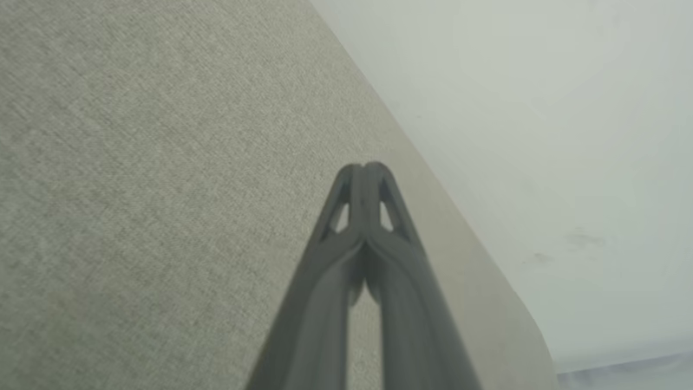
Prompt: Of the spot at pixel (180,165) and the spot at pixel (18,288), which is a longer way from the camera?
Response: It would be the spot at pixel (180,165).

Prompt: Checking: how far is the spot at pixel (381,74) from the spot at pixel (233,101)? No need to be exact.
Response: Around 46 cm.

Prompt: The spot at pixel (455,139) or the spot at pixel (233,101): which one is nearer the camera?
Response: It's the spot at pixel (233,101).

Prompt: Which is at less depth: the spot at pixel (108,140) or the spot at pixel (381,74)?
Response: The spot at pixel (108,140) sits closer.

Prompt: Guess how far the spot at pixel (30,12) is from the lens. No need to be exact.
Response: 17 cm, roughly.

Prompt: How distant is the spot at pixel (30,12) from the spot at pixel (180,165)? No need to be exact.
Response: Looks like 8 cm.

